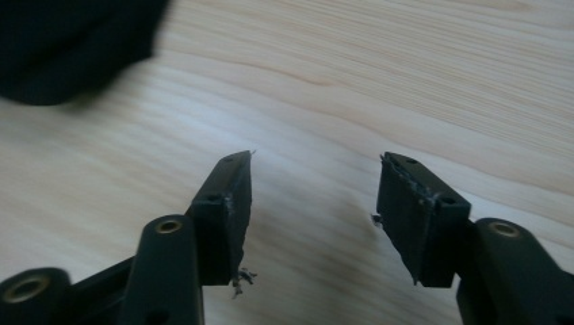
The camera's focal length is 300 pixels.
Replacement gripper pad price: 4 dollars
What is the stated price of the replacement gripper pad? 4 dollars
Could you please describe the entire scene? A pale surface with visible wood grain fills most of the view. Two dark gripper jaws with frayed edges extend from the lower corners and are held apart with nothing between them. A blurred black object is partly visible in the upper left corner.
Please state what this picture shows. The picture shows the two dark jaws of a gripper held open above a light wood-grain surface, with a blurry black object in the upper left corner.
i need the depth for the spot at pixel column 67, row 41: approximately 0.128m
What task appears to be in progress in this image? An open gripper is positioned over a wooden surface, but no specific task is evident.
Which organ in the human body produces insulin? The pancreas
